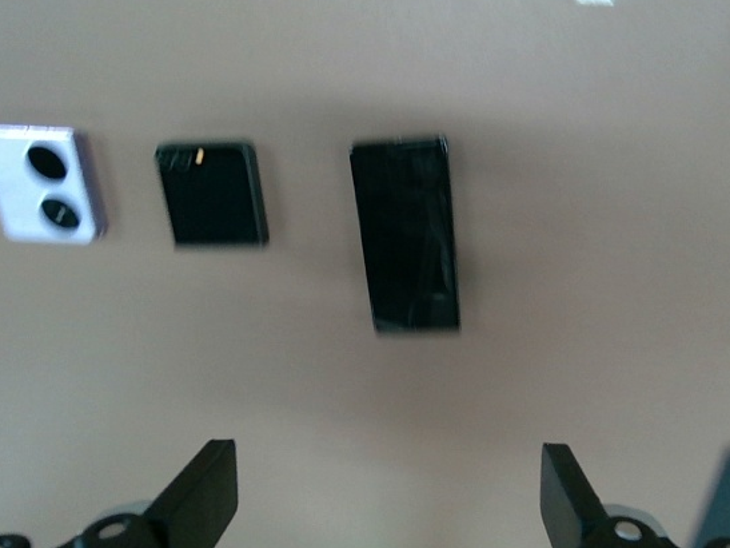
I can touch the small square black phone located at <210, 179> with my fingertips by moving 150 mm to the left, 101 mm up and 231 mm forward.
